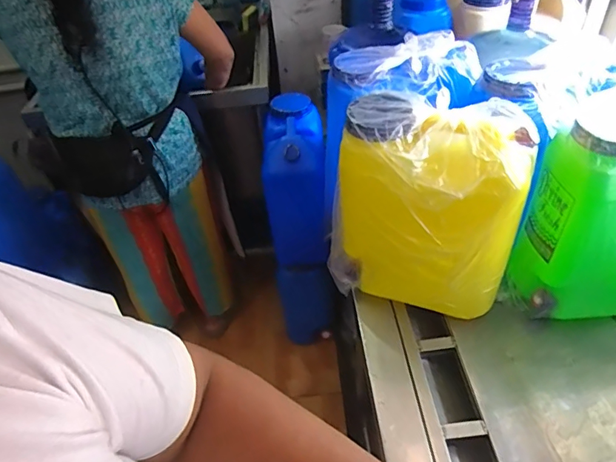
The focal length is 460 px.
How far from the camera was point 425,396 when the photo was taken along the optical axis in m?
0.878

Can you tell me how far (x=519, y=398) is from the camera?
0.862 m

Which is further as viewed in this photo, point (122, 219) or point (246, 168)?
point (246, 168)

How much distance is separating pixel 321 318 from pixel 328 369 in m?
0.180

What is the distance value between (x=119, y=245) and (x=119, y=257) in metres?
0.064

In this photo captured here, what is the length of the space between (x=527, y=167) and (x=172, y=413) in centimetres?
67.0

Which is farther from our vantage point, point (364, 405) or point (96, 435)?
point (364, 405)

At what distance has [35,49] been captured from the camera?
1066mm

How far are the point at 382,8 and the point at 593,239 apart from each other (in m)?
0.756

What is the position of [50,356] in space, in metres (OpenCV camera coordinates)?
(-0.123, 0.060, 0.217)

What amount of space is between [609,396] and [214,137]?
127.2cm

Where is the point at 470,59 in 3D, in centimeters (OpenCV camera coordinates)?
(35.9, -37.8, 100.4)

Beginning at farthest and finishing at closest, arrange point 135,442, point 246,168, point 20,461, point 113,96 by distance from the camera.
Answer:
point 246,168 > point 113,96 > point 135,442 > point 20,461

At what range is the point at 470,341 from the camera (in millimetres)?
949

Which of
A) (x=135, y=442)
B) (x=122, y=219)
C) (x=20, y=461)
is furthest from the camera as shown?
(x=122, y=219)

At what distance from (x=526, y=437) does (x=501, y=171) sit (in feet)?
1.542

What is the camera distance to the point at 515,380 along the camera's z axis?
88.8 cm

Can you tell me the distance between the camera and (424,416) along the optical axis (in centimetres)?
84.7

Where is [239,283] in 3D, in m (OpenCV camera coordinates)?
(-0.293, 0.225, 1.957)

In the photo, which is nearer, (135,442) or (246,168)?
(135,442)

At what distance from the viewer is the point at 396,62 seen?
97.1cm

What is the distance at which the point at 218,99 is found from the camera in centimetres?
142.0

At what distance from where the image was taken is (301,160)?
3.904 feet
